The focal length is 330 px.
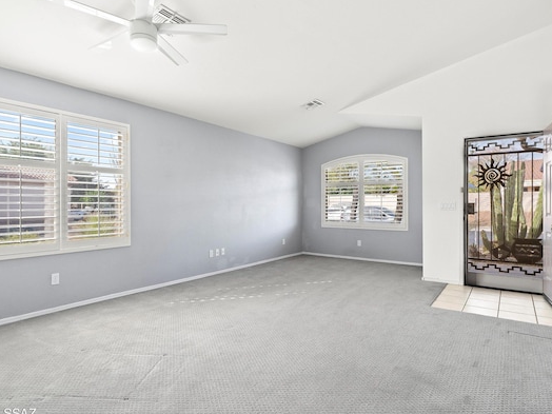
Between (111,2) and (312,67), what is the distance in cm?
231

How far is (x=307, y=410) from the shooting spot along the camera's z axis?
1.94 metres

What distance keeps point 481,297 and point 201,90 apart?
4523 millimetres

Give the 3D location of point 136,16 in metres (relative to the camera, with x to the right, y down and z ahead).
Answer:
(-1.02, -1.40, 2.47)

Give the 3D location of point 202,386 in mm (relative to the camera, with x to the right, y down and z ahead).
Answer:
(-483, 1185, 2210)

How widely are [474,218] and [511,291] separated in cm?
109

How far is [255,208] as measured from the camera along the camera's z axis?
265 inches

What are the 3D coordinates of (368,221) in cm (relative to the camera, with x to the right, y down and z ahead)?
(201, 32, 724)

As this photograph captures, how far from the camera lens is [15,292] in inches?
138

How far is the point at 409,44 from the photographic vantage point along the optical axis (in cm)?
390

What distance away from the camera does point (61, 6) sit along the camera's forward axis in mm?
2651

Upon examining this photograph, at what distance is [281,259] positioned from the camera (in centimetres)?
727

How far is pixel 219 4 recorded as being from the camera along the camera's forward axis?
2.81m

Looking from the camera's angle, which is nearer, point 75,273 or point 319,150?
point 75,273

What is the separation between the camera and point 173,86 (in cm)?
419

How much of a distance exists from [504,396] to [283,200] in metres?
5.83

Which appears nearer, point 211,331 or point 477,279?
point 211,331

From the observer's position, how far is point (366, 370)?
2.40m

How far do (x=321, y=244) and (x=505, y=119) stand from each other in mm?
4451

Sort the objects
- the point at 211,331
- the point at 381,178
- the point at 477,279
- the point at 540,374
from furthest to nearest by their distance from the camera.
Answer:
the point at 381,178
the point at 477,279
the point at 211,331
the point at 540,374

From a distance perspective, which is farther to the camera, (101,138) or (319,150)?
(319,150)

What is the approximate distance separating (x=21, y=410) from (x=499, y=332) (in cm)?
376

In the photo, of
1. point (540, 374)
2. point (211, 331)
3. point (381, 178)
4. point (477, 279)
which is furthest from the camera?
point (381, 178)
